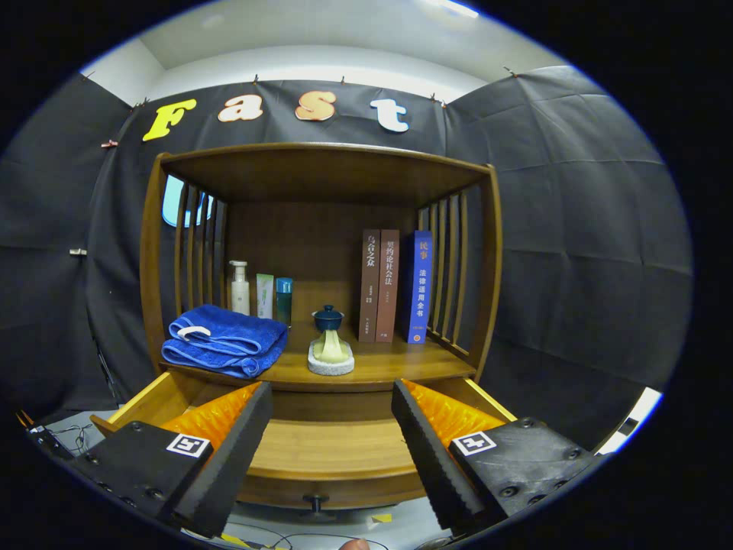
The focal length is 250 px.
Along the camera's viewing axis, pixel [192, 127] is 0.814 m out.
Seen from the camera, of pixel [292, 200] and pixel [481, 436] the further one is pixel [292, 200].
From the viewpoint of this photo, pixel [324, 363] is 0.348 m away.
